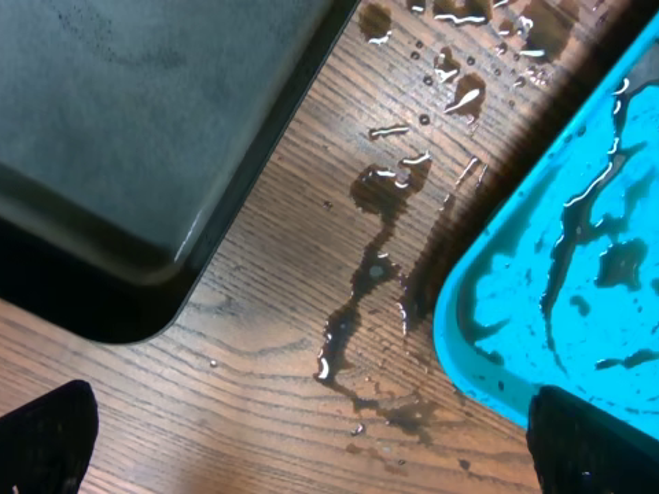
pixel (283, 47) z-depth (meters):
0.155
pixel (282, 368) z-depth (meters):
0.206
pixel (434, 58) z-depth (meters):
0.165
